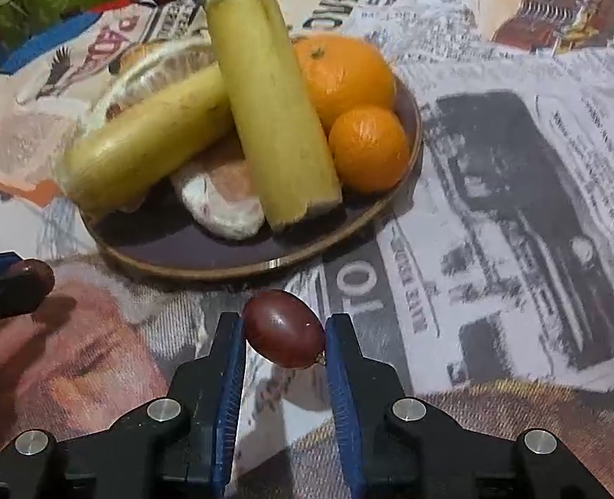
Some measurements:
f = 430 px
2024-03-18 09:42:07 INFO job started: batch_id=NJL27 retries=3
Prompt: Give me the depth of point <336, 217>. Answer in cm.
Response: The depth is 18.5 cm.

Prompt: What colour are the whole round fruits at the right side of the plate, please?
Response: The whole round fruits are orange.

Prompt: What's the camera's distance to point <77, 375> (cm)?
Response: Roughly 15.7 cm.

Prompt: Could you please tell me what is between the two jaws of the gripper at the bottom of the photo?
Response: A shiny, dark red, oval item that looks like a grape is between the jaws.

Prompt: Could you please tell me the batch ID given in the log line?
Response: NJL27

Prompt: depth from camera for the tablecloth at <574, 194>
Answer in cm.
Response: About 18.7 cm.

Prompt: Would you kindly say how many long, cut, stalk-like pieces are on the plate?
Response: There are two long, cut, stalk-like pieces on the plate.

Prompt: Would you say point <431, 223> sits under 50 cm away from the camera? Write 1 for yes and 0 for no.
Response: 1

